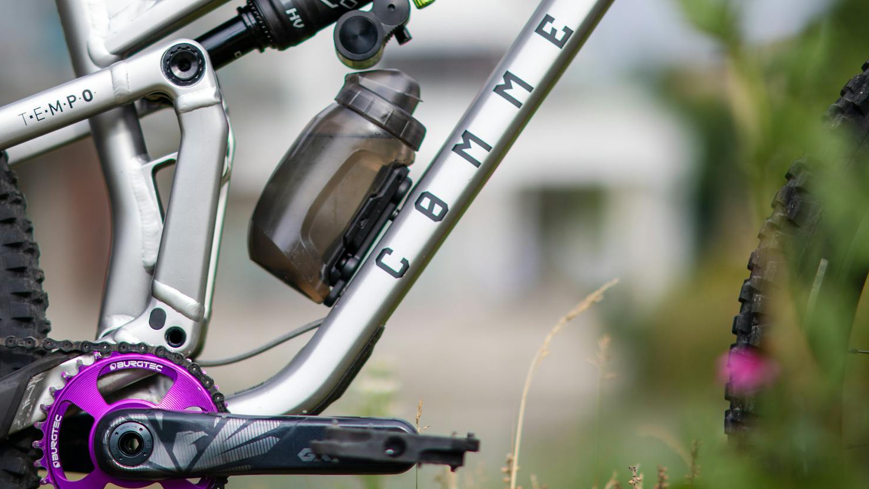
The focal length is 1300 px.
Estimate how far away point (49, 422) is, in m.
0.822
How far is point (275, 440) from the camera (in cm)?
81.7
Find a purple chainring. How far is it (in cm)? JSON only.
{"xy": [98, 478], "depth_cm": 83.8}
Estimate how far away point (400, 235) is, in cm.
85.7
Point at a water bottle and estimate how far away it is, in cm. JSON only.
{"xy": [338, 185], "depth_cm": 88.2}
